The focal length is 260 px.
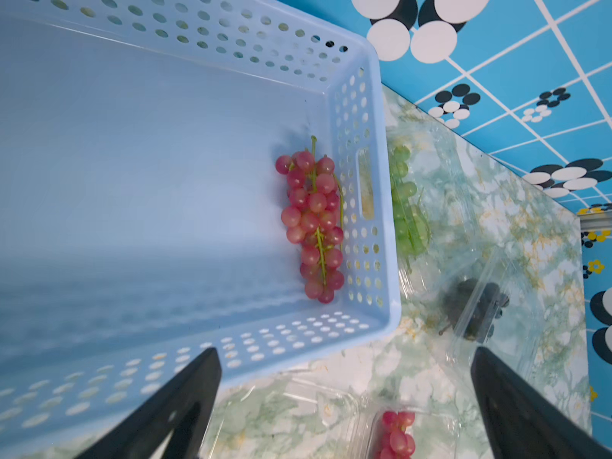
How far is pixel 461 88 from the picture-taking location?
34.7 cm

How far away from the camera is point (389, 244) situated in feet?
0.729

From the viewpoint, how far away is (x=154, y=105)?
0.782 feet

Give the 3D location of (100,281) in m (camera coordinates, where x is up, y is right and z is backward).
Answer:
(-0.035, -0.150, -0.217)

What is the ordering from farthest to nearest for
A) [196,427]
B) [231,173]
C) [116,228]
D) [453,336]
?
[453,336], [231,173], [116,228], [196,427]

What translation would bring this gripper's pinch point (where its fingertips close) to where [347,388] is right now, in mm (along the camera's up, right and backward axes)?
(-117, 34, -190)

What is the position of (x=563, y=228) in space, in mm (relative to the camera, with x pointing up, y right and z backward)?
(0, 613, -533)

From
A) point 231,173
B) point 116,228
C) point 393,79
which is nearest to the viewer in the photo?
point 116,228

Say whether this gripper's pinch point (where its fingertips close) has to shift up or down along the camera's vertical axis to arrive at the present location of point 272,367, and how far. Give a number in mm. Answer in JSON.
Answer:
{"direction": "down", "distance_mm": 39}

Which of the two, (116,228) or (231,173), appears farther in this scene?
(231,173)

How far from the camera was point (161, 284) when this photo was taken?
0.230 meters

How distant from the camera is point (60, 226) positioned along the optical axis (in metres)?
0.211

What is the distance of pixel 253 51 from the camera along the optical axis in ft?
0.791

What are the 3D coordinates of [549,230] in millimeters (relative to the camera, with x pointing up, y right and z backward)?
(-4, 542, -504)

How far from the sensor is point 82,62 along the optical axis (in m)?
0.222

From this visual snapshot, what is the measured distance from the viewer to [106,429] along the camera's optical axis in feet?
0.493

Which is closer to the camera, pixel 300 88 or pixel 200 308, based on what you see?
pixel 200 308

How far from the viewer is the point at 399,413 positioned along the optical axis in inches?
11.26

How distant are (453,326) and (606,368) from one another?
0.564m

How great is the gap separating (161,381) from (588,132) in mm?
627

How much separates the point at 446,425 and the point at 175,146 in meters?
0.448

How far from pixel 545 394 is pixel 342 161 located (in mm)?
561

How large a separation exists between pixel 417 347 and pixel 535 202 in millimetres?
432

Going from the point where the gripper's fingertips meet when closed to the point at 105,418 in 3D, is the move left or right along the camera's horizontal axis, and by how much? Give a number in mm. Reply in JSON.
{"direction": "left", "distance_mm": 114}

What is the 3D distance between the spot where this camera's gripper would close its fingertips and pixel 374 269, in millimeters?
143

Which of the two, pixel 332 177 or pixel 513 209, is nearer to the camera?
pixel 332 177

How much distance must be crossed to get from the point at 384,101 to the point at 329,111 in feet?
0.336
